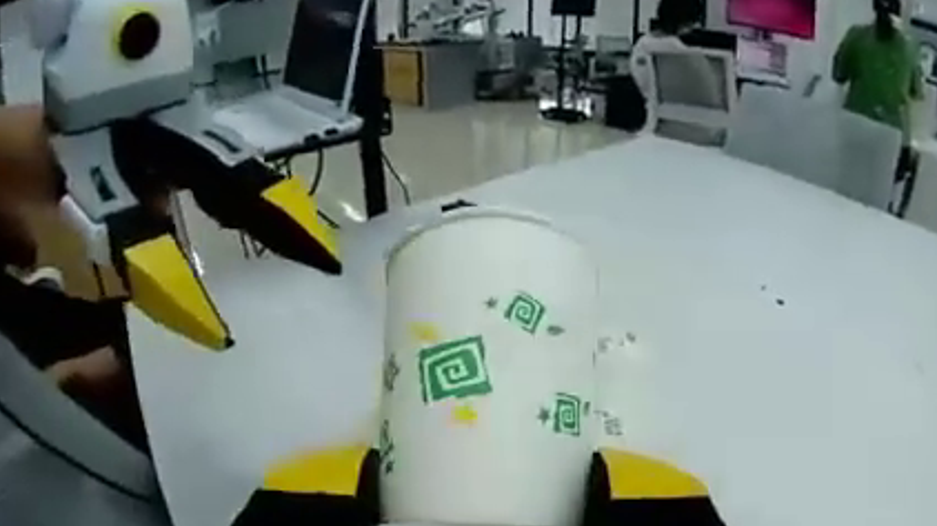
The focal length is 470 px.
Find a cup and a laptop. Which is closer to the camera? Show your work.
Cup: pixel (489, 322), depth ~ 10.9 cm
Laptop: pixel (283, 116), depth ~ 59.7 cm
Depths: 10.9 < 59.7
Closer to the camera: cup
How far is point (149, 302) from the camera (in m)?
0.141
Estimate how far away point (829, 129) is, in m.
0.828
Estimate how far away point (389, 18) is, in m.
5.392
